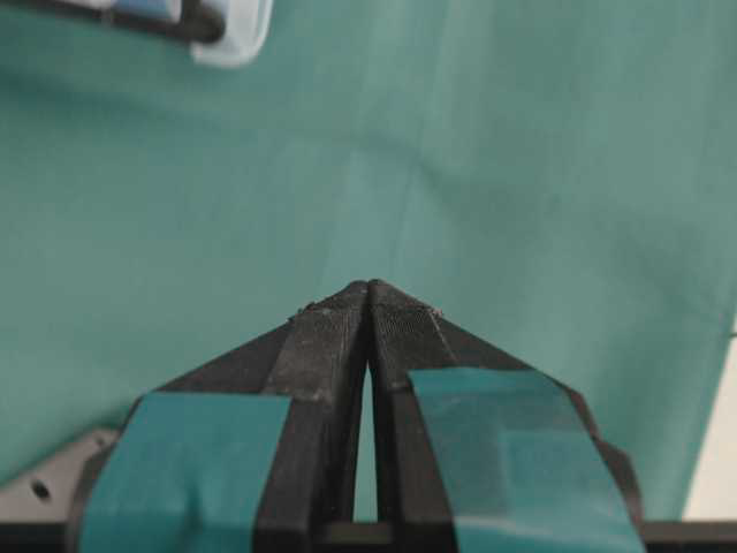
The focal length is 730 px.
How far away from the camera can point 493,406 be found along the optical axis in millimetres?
94

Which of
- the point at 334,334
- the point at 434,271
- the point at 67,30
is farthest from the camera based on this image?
the point at 434,271

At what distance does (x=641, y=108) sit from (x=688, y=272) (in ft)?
0.35

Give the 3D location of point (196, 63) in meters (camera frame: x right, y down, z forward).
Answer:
(-0.087, -0.112, 0.396)

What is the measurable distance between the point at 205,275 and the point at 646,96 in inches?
11.24

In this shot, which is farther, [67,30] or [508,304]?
[508,304]

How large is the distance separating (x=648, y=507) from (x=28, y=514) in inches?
14.83

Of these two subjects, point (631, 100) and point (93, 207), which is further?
point (631, 100)

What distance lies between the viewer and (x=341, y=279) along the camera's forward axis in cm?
42.1

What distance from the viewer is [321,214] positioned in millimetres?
416

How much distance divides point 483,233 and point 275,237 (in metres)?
0.12

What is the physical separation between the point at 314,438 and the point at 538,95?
0.38 m

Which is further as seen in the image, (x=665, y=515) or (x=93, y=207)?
(x=665, y=515)

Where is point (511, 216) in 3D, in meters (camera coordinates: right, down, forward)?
(0.092, -0.033, 0.437)

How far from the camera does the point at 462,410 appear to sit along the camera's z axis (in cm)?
9.3

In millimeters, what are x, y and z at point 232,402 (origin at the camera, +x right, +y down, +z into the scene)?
(-17, 18, 98)

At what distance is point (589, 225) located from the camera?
17.57 inches

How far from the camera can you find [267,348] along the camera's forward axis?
12.0cm

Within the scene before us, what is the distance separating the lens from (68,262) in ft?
1.29

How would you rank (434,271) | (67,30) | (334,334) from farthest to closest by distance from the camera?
(434,271) > (67,30) > (334,334)

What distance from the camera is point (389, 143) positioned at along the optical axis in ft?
1.38

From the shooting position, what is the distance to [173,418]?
3.69 inches

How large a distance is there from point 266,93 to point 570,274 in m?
0.21
